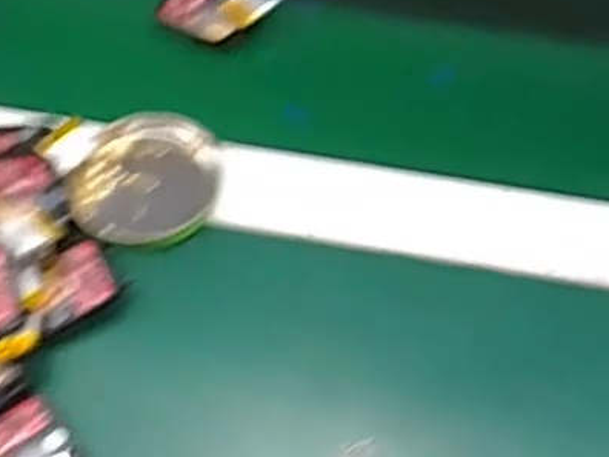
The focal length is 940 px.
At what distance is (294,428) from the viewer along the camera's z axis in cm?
37.1

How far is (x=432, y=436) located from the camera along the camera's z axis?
372 millimetres

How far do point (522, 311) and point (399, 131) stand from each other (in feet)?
0.38

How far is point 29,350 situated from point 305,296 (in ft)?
0.37

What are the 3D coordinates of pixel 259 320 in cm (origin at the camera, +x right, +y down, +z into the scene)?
(-1.9, 3.9, 39.3)

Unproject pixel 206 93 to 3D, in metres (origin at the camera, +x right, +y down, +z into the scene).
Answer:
(-0.049, -0.068, 0.482)

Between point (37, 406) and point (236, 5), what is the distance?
8.49 inches

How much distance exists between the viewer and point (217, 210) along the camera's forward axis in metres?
0.42

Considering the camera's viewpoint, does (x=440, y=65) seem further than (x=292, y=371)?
Yes

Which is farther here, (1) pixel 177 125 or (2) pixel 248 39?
(2) pixel 248 39

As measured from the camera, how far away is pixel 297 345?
1.270 feet

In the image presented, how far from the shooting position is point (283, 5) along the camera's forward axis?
0.48 m

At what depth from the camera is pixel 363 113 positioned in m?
0.47

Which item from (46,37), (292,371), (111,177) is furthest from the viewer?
(46,37)

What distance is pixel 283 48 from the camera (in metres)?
0.48

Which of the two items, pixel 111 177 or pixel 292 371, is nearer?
pixel 292 371

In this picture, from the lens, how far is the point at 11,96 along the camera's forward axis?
476mm

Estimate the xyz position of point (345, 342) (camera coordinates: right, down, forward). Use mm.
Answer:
(17, 47, 387)

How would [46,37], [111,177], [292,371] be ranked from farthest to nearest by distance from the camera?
[46,37], [111,177], [292,371]

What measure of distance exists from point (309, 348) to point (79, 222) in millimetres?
116

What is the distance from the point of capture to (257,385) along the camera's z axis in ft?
1.25

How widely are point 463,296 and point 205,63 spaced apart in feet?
0.60

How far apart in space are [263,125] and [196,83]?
0.133 feet
